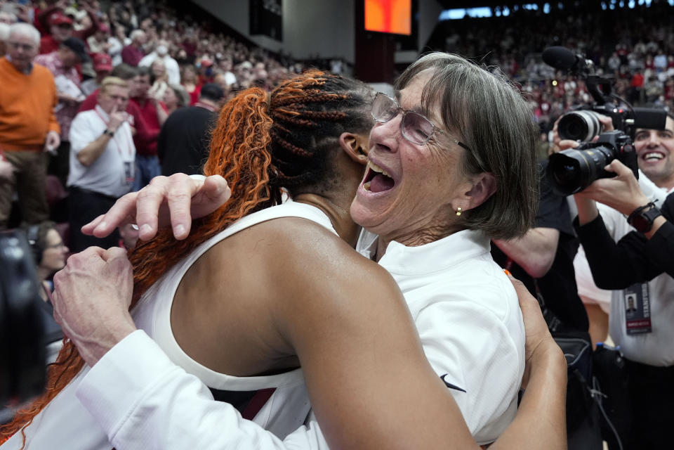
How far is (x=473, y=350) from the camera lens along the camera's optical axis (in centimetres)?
104

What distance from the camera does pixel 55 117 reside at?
4.68m

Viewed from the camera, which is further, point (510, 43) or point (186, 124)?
point (510, 43)

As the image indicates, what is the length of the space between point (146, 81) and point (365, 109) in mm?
3984

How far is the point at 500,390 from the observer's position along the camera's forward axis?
42.7 inches

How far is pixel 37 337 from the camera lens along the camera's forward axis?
519 millimetres

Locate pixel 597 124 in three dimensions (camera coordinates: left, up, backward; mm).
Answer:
(-856, 329, -2090)

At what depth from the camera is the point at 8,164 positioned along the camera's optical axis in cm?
308

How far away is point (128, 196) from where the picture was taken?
37.5 inches

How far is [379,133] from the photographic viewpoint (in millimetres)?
1324

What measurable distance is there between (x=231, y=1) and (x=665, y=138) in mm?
15595

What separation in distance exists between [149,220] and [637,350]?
6.35 feet

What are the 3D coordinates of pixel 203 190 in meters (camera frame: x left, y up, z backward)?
(0.20, 0.05, -0.96)

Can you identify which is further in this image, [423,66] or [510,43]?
[510,43]

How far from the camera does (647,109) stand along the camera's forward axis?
7.39ft

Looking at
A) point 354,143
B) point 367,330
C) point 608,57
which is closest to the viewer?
point 367,330

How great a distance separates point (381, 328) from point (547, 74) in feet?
63.8

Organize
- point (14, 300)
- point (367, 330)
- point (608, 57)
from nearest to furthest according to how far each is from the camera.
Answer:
point (14, 300), point (367, 330), point (608, 57)

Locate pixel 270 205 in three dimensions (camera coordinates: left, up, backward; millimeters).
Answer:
(123, 36, -1182)

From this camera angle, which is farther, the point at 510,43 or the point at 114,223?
the point at 510,43

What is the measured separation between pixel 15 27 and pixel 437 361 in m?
3.94

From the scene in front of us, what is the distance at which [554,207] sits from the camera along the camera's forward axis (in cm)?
227

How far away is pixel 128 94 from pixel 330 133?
346 centimetres
